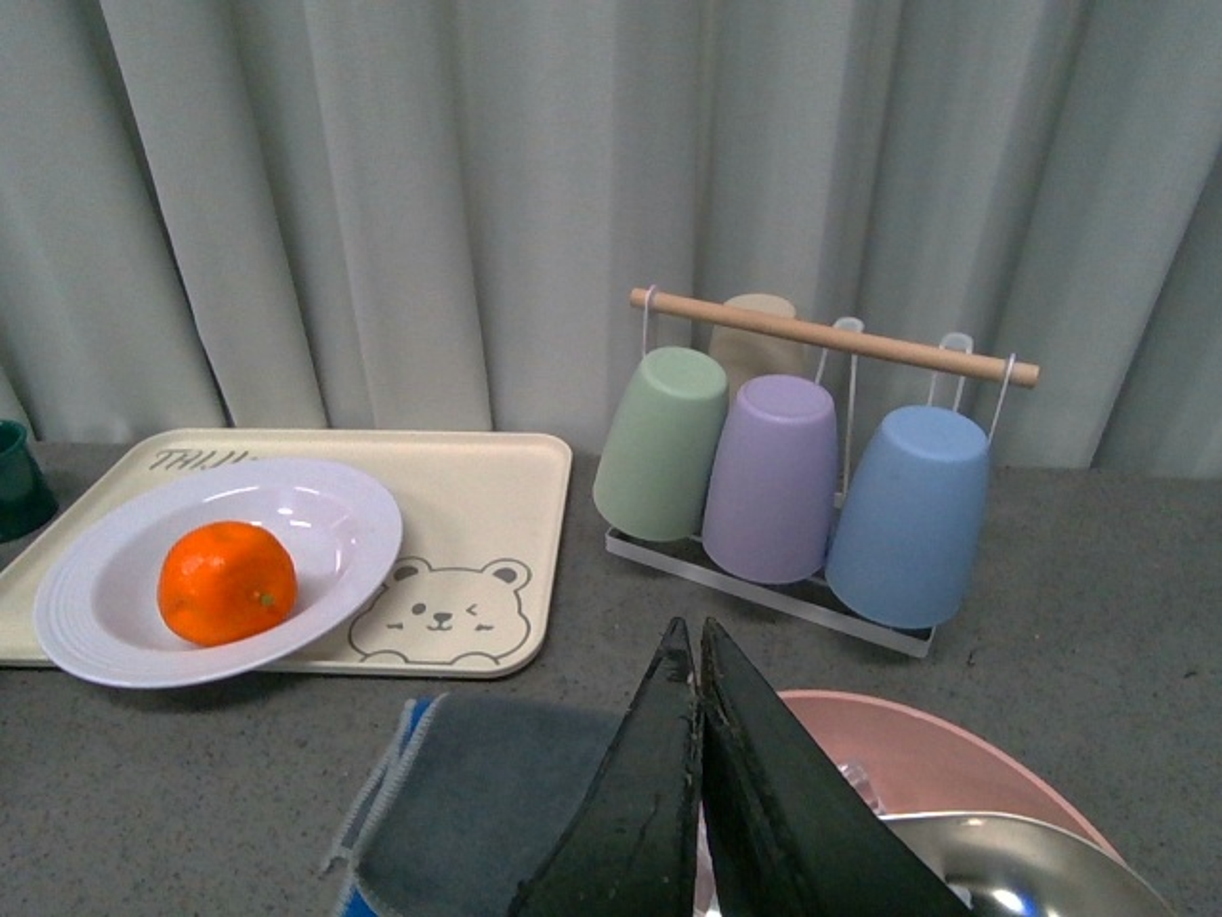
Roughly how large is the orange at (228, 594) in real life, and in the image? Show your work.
Real span ≈ 7.3 cm
Opposite edges: (205, 525), (243, 637)
Span in pixels = √((243 − 205)² + (637 − 525)²) = 118 px
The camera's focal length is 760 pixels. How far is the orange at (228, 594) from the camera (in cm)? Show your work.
Depth = focal length × real span / span in pixels = 760 × 7.3 / 118 = 47.0 cm
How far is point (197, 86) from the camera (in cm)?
50.6
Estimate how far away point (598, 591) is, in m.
0.53
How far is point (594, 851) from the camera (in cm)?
6.3
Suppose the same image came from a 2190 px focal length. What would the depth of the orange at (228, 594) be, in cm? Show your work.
Depth = focal length × real span / span in pixels = 2190 × 7.3 / 118 = 135.5 cm
